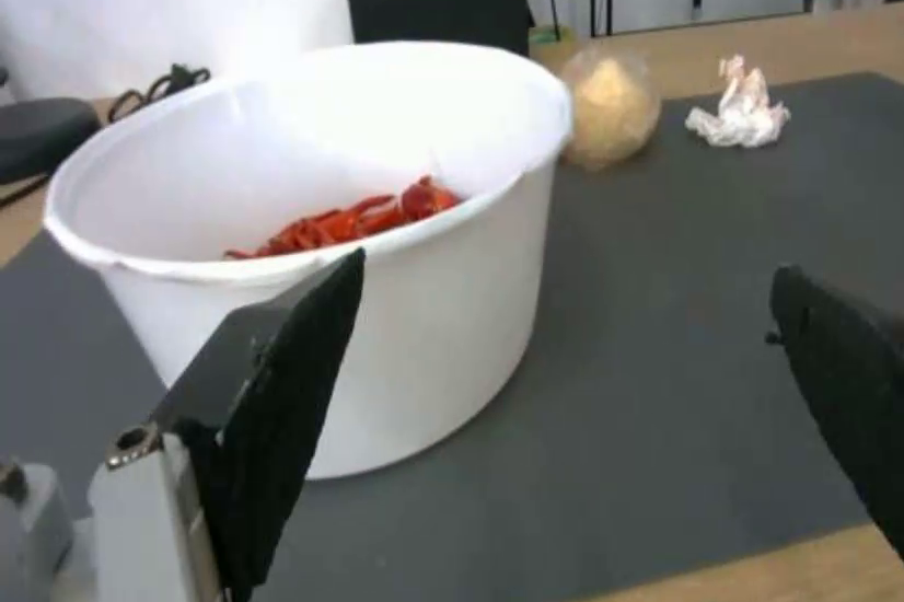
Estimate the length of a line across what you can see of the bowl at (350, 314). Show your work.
Physical span ≈ 21.8 cm
Edges: (281, 67), (391, 461)
Span in pixels = √((391 - 281)² + (461 - 67)²) = 409 px
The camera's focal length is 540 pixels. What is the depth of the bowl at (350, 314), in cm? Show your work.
Depth = focal length · physical span / span in pixels = 540 · 21.8 / 409 = 28.8 cm
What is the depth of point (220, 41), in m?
0.688
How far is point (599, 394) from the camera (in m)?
0.255
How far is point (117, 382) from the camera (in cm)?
27.6
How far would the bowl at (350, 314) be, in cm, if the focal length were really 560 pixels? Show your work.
Depth = focal length · physical span / span in pixels = 560 · 21.8 / 409 = 29.8 cm
